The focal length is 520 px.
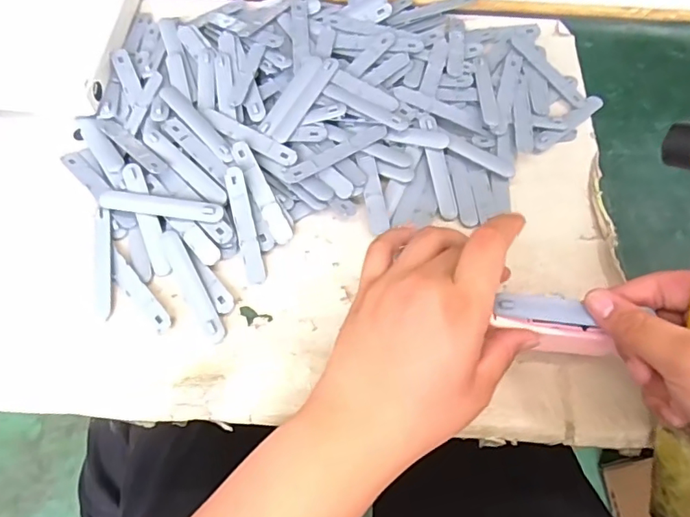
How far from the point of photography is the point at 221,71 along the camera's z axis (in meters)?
0.452

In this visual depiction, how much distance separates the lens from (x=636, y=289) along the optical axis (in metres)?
0.315

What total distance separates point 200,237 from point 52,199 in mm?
122

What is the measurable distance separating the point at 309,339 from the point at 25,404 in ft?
0.622

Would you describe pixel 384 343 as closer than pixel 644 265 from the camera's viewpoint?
Yes

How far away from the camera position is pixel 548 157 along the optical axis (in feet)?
1.478

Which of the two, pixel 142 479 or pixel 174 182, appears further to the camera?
pixel 142 479

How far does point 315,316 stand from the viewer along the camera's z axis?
1.240 ft

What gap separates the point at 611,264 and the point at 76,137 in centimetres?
44.4

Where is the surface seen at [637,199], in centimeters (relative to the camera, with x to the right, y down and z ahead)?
(24.2, -4.9, 42.9)

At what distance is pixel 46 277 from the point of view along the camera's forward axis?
1.251 ft

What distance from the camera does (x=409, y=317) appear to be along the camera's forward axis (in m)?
0.267

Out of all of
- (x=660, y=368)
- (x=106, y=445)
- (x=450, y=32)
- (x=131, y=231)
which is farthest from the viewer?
(x=106, y=445)

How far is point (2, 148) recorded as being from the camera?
42.8 cm

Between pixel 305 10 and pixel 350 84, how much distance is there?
0.333 feet

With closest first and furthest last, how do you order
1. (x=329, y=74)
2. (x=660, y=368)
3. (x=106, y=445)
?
(x=660, y=368)
(x=329, y=74)
(x=106, y=445)

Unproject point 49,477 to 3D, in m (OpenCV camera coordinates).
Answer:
(-0.587, 0.435, 1.032)

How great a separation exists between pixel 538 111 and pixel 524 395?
251 millimetres

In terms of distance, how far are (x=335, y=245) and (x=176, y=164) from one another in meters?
0.142

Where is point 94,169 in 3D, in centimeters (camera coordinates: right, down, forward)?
(-20.1, -7.2, 41.7)

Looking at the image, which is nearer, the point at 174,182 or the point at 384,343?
the point at 384,343

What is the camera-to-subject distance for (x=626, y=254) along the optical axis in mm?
409

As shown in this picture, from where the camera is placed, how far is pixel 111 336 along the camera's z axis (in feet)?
1.179
